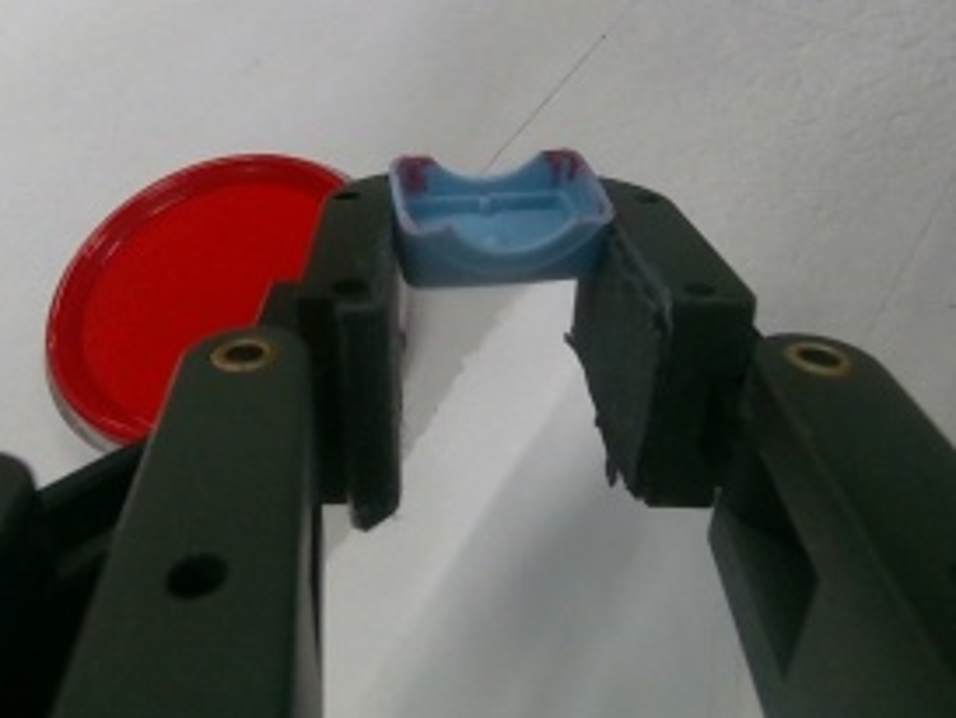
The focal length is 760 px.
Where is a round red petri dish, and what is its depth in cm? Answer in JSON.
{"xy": [204, 239], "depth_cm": 17.2}
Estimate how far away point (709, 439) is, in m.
0.087
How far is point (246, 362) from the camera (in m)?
0.078
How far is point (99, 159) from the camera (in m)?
0.214
